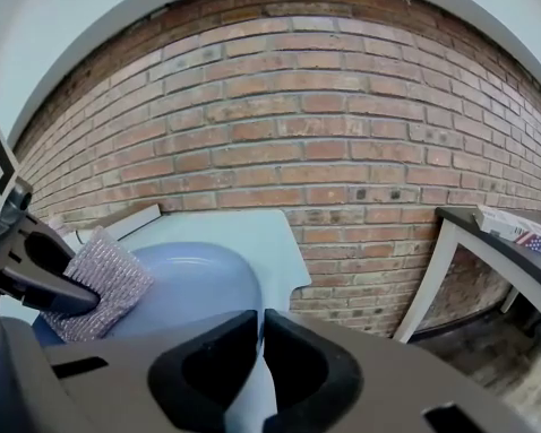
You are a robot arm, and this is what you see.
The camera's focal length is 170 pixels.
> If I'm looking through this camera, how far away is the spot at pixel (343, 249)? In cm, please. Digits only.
50
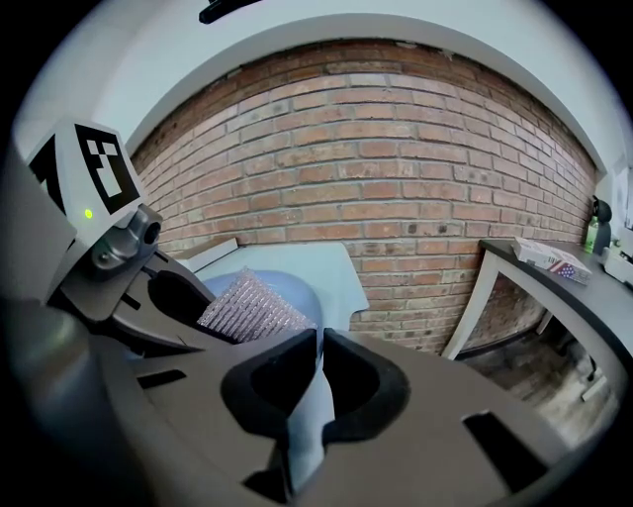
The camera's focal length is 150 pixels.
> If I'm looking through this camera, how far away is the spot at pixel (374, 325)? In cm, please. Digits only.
56
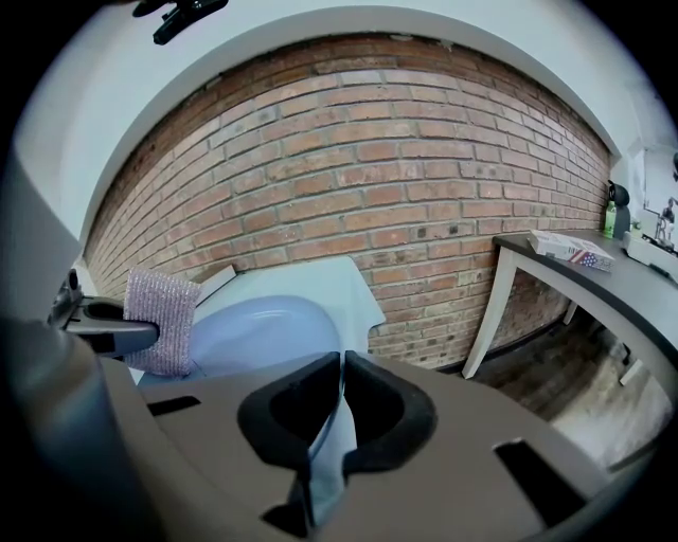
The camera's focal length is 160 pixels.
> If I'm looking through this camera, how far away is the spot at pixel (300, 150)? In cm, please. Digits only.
36
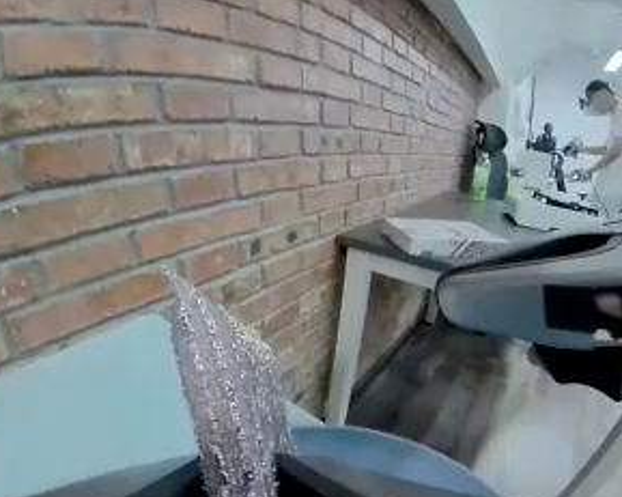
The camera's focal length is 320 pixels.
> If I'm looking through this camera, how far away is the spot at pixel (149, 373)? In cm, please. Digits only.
30
